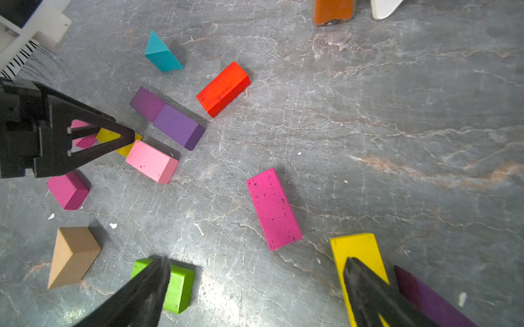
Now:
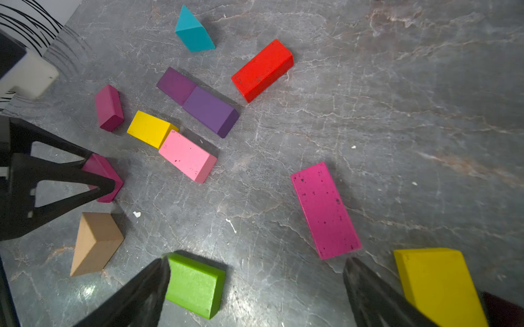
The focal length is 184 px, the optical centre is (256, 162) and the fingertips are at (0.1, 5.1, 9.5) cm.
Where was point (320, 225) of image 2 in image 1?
[269, 222]
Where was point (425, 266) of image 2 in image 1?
[347, 249]
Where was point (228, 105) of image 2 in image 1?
[193, 121]
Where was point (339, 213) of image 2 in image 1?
[284, 211]
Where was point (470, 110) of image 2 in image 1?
[386, 119]
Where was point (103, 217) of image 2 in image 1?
[80, 231]
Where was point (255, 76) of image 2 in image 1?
[217, 94]
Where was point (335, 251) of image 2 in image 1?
[280, 243]
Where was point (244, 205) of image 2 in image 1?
[210, 210]
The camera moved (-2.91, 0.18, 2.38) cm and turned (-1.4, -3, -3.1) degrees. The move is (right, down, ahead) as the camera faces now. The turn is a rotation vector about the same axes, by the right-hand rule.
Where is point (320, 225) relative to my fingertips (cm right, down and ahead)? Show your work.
Same point in image 1: (269, 222)
Lens distortion: small
Corrected for the turn = (269, 222) rotated by (1.4, 3, 3.1) degrees = (275, 218)
Disparity in x = 275 − 320 = -45 px
Pixels from centre = 275 − 256 = 19 px
Depth = (focal length × move right − pixels from centre × move ahead) ÷ disparity = (184 × (-2.91) − 19 × 2.38) ÷ (-45) = (-535.44 − 45.22) ÷ (-45) = -580.66 ÷ (-45) = 12.9 cm
Right of the camera ≈ 4.5 cm
Down from the camera ≈ 4.1 cm
Offset = (right, down, depth) − fingertips = (4.5, 4.1, 12.9) − (0.1, 5.1, 9.5) = (4.4, -1.0, 3.4) cm
Is that point where the fingertips would close? no
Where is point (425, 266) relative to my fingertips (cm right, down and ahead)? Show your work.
Same point in image 1: (347, 249)
Lens distortion: small
Corrected for the turn = (347, 249) rotated by (1.4, 3, 3.1) degrees = (353, 251)
Disparity in x = 353 − 425 = -72 px
Pixels from centre = 353 − 256 = 97 px
Depth = (focal length × move right − pixels from centre × move ahead) ÷ disparity = (184 × (-2.91) − 97 × 2.38) ÷ (-72) = (-535.44 − 230.86) ÷ (-72) = -766.3 ÷ (-72) = 10.6 cm
Right of the camera ≈ 9.8 cm
Down from the camera ≈ 5.6 cm
Offset = (right, down, depth) − fingertips = (9.8, 5.6, 10.6) − (0.1, 5.1, 9.5) = (9.7, 0.5, 1.1) cm
Is that point where the fingertips would close? no
